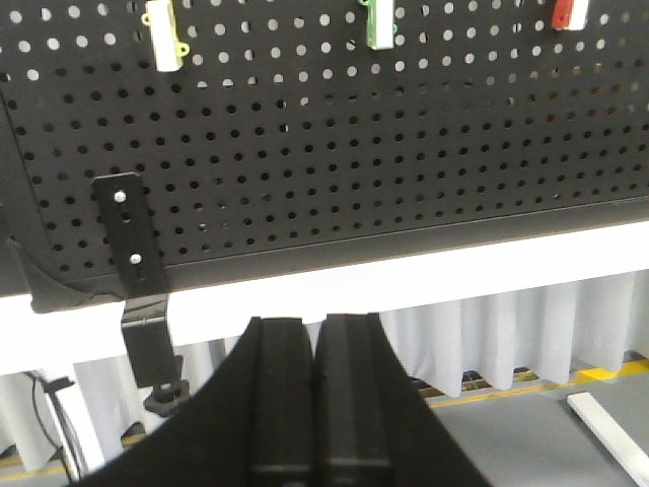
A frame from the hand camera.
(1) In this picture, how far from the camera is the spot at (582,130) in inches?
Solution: The depth is 14.7 inches.
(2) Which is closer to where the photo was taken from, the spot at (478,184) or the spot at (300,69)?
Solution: It looks like the spot at (300,69) is nearer.
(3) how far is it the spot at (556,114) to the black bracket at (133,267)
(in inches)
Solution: Close to 12.7 inches.
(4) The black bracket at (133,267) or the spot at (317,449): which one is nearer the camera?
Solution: I'd say the spot at (317,449).
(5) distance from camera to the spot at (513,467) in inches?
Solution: I'd estimate 46.9 inches.
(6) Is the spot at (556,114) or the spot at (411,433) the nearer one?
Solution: The spot at (411,433) is the nearer one.
